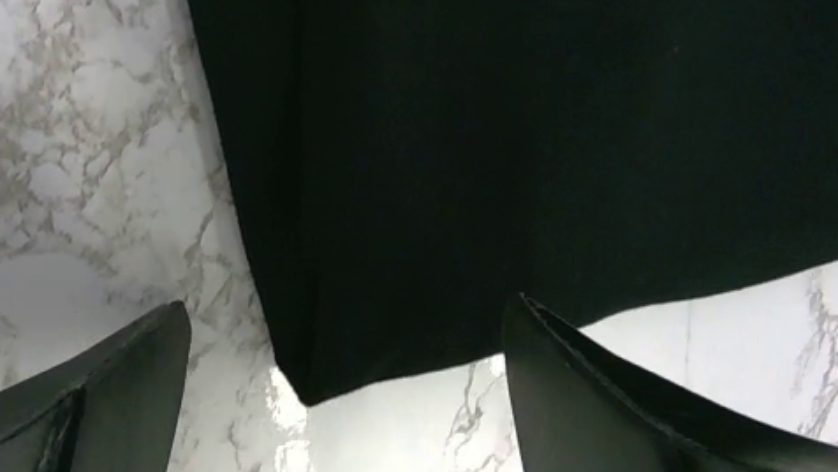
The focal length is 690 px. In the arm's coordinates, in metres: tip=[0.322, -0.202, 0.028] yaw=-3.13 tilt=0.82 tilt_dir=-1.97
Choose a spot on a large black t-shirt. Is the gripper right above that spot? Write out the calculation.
Large black t-shirt: pixel (573, 55)
Going straight down, the gripper lands at: (322, 307)
Error right in the picture ≈ 0.066 m
Error up in the picture ≈ 0.059 m
Picture right, in the arm's axes = (cos(yaw), sin(yaw)) = (cos(-3.13), sin(-3.13)) = (-1.000, -0.012)
Picture up, in the arm's axes = (-sin(yaw), cos(yaw)) = (0.012, -1.000)
Move = error right * picture right + error up * picture up = 0.066 * (-1.000, -0.012) + 0.059 * (0.012, -1.000) = (-0.065, -0.060) m
New position = tip + move = (0.322, -0.202) + (-0.065, -0.060) = (0.257, -0.262) m
Distance to move = sqrt((-0.065)^2 + (-0.060)^2) = 0.088 m
Lined up (within 0.02 m)? 0.088 >= 0.02, so no
